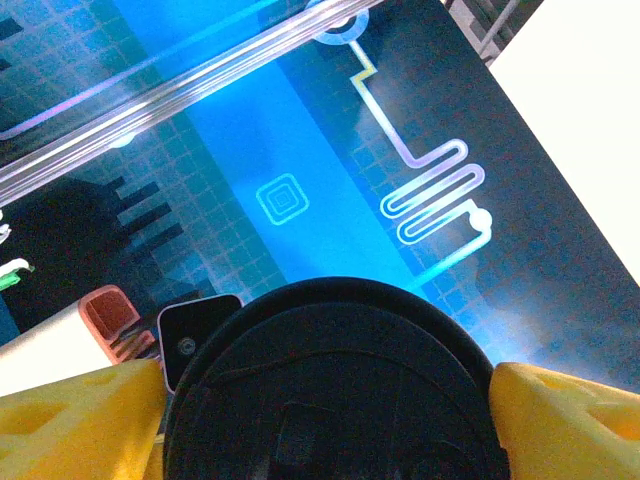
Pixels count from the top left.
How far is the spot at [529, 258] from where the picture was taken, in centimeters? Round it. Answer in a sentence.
The distance from the camera to the spot at [529, 258] is 67 cm.
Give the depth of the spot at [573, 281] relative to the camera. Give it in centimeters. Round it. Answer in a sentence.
From the lens, the spot at [573, 281] is about 67 cm away.
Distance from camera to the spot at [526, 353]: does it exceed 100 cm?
no
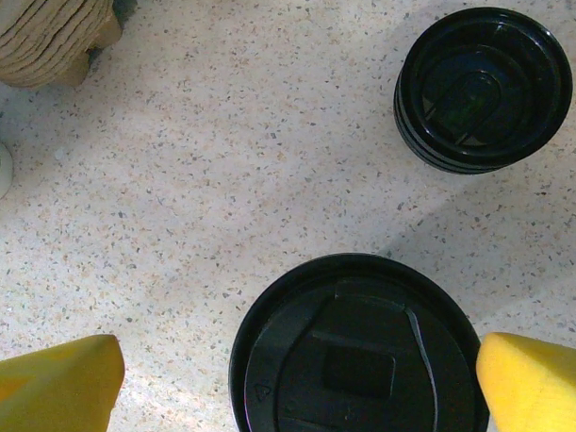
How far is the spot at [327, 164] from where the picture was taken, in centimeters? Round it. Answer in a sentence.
The distance from the camera to the spot at [327, 164] is 25 cm.
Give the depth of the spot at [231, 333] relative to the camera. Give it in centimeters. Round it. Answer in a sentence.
From the lens, the spot at [231, 333] is about 24 cm away.
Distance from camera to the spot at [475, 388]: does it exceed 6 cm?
yes
